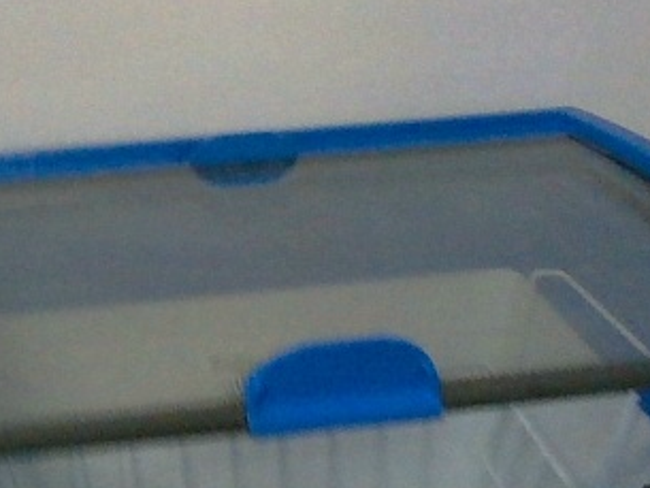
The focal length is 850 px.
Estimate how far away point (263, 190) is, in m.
0.552
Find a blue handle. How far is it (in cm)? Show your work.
Location: (342, 384)
Endpoints: (245, 395), (438, 374)
Apparent span = √((438 - 245)² + (395 - 374)²) = 194 px
Actual span ≈ 7.7 cm
Distance = focal length · actual span / apparent span = 850 · 7.7 / 194 = 33.7 cm
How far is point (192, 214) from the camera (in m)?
0.523
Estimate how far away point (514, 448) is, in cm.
64.4
